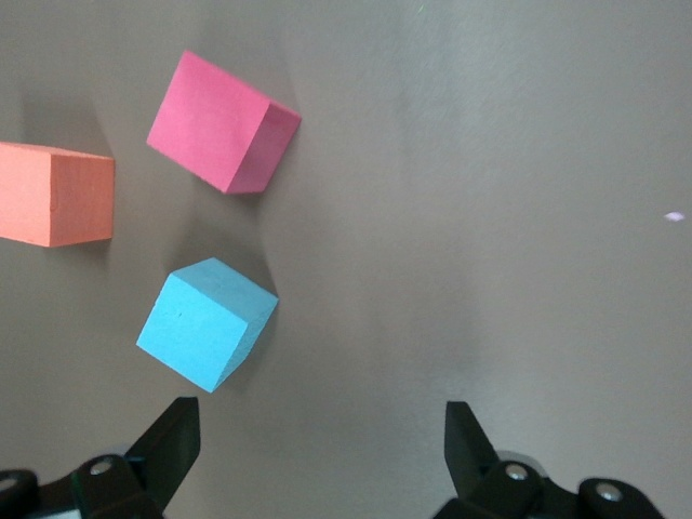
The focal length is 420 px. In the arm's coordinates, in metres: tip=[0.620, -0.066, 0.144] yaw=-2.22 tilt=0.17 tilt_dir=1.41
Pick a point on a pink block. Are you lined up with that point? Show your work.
Pink block: at (229, 134)
Spot straight below the gripper: (365, 314)
Offset right in the picture: about -0.070 m
Offset up in the picture: about 0.124 m
Picture right, in the arm's axes = (cos(yaw), sin(yaw)) = (cos(-2.22), sin(-2.22)) = (-0.605, -0.797)
Picture up, in the arm's axes = (-sin(yaw), cos(yaw)) = (0.797, -0.605)
Move = offset right * picture right + offset up * picture up = -0.070 * (-0.605, -0.797) + 0.124 * (0.797, -0.605) = (0.141, -0.019) m
Goal = tip + move = (0.620, -0.066) + (0.141, -0.019) = (0.761, -0.085) m
Distance to move = sqrt(0.141^2 + (-0.019)^2) = 0.142 m
Lined up (within 0.02 m)? 0.142 >= 0.02, so no
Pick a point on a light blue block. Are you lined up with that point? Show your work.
Light blue block: at (210, 314)
Spot straight below the gripper: (365, 314)
Offset right in the picture: about -0.093 m
Offset up in the picture: about 0.015 m
Picture right, in the arm's axes = (cos(yaw), sin(yaw)) = (cos(-2.22), sin(-2.22)) = (-0.605, -0.797)
Picture up, in the arm's axes = (-sin(yaw), cos(yaw)) = (0.797, -0.605)
Move = offset right * picture right + offset up * picture up = -0.093 * (-0.605, -0.797) + 0.015 * (0.797, -0.605) = (0.068, 0.065) m
Goal = tip + move = (0.620, -0.066) + (0.068, 0.065) = (0.688, -0.001) m
Distance to move = sqrt(0.068^2 + 0.065^2) = 0.094 m
Lined up (within 0.02 m)? 0.094 >= 0.02, so no
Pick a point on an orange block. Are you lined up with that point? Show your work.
Orange block: at (56, 191)
Spot straight below the gripper: (365, 314)
Offset right in the picture: about -0.198 m
Offset up in the picture: about 0.094 m
Picture right, in the arm's axes = (cos(yaw), sin(yaw)) = (cos(-2.22), sin(-2.22)) = (-0.605, -0.797)
Picture up, in the arm's axes = (-sin(yaw), cos(yaw)) = (0.797, -0.605)
Move = offset right * picture right + offset up * picture up = -0.198 * (-0.605, -0.797) + 0.094 * (0.797, -0.605) = (0.195, 0.101) m
Goal = tip + move = (0.620, -0.066) + (0.195, 0.101) = (0.815, 0.035) m
Distance to move = sqrt(0.195^2 + 0.101^2) = 0.220 m
Lined up (within 0.02 m)? 0.220 >= 0.02, so no
